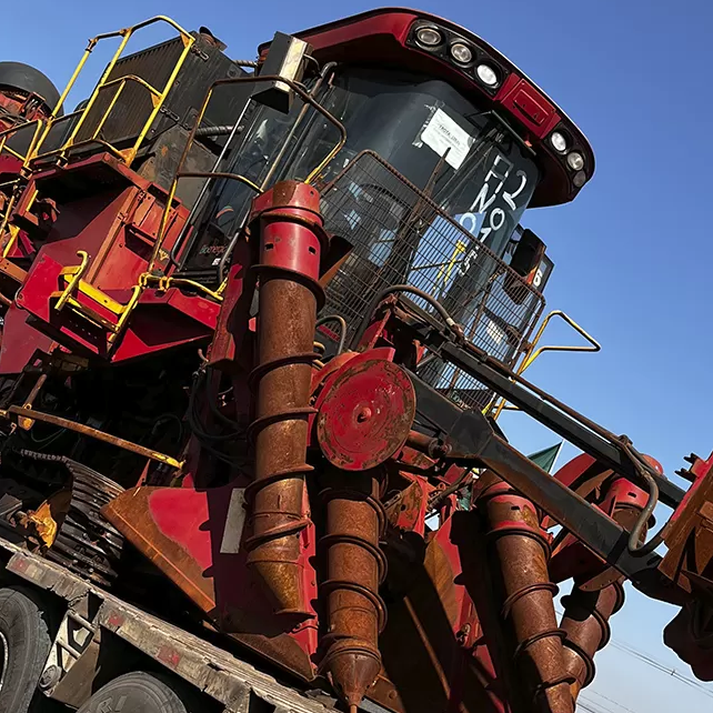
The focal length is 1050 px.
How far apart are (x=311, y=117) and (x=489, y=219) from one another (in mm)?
1476

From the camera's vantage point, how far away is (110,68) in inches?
328

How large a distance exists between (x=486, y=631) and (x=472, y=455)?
100 centimetres

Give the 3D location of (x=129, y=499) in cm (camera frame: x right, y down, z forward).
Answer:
(-118, 74, 552)

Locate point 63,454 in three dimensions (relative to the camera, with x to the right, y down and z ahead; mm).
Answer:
(-2197, 737, 7950)

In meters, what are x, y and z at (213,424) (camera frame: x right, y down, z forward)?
(-0.81, 0.39, 6.00)

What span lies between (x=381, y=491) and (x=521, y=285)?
9.98 ft

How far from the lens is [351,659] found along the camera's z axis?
462 cm

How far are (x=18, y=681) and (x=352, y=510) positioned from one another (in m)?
1.96

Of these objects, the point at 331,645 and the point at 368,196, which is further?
the point at 368,196

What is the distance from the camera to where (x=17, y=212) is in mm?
8498

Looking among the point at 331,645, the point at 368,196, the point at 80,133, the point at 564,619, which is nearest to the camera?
the point at 331,645

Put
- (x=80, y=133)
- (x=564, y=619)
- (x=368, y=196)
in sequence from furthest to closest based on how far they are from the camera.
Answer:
(x=80, y=133), (x=368, y=196), (x=564, y=619)

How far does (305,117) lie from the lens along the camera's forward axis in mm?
7401

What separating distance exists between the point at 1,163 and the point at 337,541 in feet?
27.5

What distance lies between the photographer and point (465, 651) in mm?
5345

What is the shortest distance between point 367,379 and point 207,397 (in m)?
1.42

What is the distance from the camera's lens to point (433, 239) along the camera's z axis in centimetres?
701

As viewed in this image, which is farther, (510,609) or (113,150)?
(113,150)

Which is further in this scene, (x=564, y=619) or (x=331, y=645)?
(x=564, y=619)

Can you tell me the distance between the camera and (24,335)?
27.4 ft

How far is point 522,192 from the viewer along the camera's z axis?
7.88m

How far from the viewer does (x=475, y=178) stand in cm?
746
